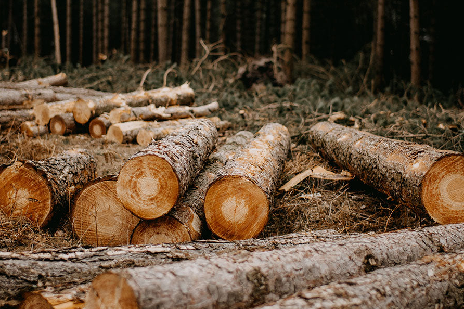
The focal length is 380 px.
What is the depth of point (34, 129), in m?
5.141
